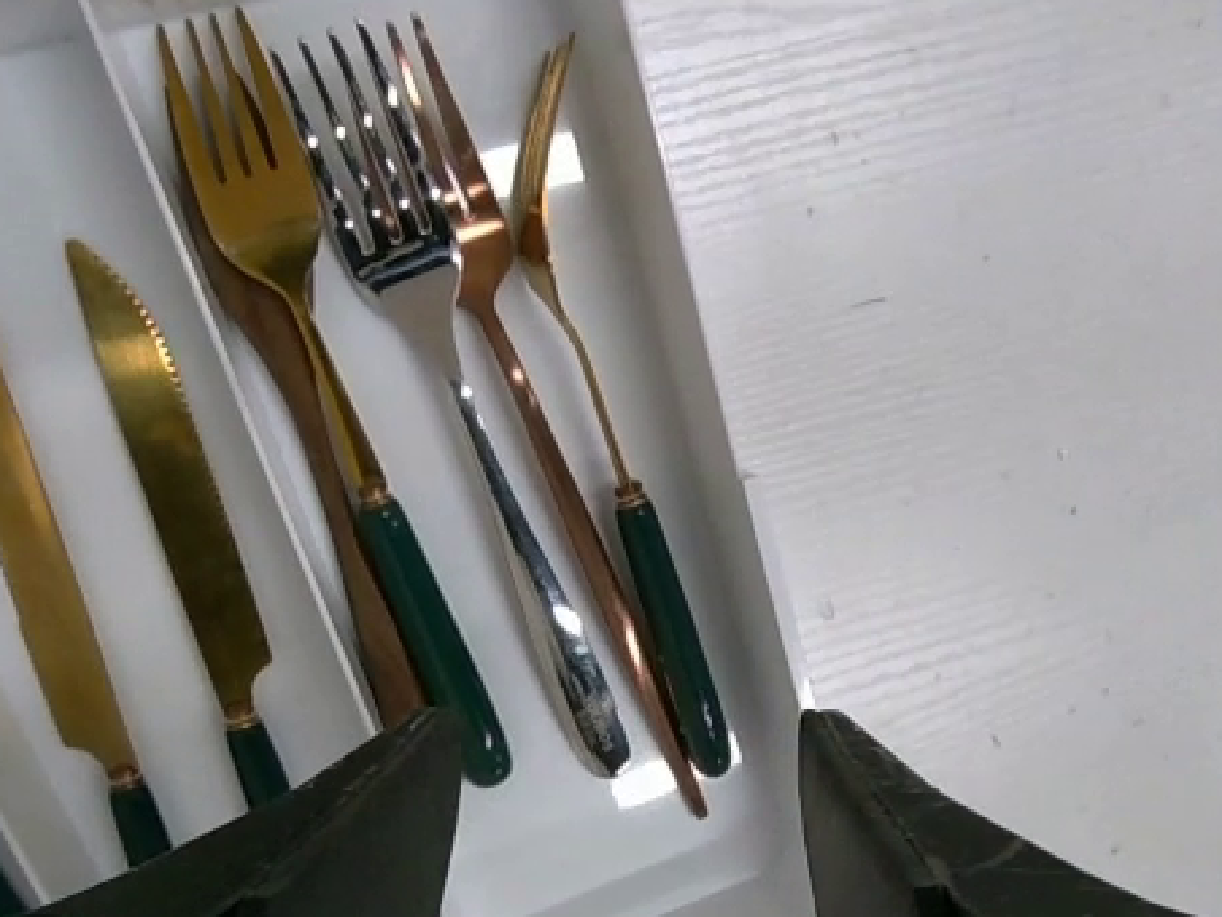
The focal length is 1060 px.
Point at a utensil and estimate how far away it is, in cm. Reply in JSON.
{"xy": [47, 594], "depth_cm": 24.4}
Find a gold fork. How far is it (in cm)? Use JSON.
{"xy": [244, 176], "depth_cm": 22.8}
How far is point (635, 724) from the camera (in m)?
0.299
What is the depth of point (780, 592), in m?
0.276
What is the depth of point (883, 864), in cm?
9.2
